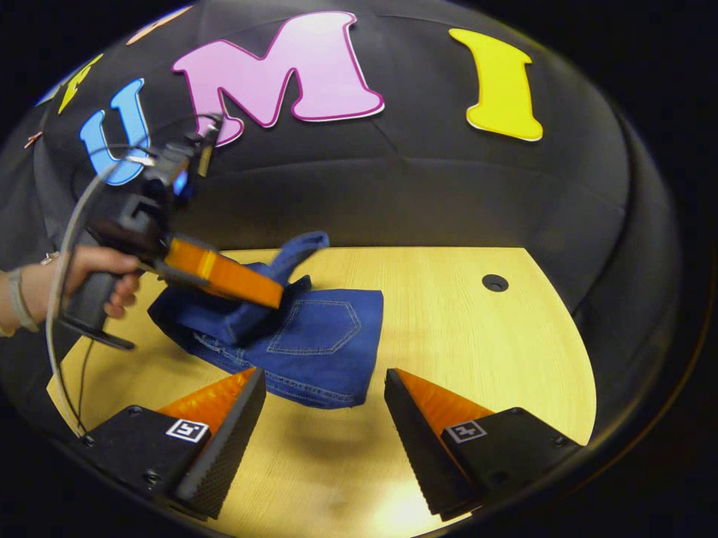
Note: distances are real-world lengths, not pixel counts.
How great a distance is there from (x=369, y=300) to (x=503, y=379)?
0.256 metres

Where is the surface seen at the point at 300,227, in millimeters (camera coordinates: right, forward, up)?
(-125, 501, 103)

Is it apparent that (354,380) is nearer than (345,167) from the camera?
Yes

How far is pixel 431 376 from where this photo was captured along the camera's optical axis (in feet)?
0.914

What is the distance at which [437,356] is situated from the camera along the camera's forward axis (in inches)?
11.99

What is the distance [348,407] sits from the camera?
24.6cm

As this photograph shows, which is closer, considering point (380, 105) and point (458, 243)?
point (380, 105)

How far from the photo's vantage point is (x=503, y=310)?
359mm

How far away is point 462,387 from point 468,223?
14.12 inches

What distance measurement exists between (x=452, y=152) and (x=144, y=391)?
28.07 inches

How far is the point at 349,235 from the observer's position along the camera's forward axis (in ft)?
1.687

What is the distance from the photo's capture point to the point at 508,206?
16.35 inches

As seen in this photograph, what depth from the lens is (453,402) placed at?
0.325 ft

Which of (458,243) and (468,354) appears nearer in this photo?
(468,354)

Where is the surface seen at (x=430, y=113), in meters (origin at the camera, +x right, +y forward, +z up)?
(0.134, 0.307, 0.289)

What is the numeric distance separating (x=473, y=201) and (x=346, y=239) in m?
0.287

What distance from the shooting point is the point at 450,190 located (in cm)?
41.2

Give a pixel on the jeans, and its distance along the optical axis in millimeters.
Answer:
[314, 344], 313 millimeters
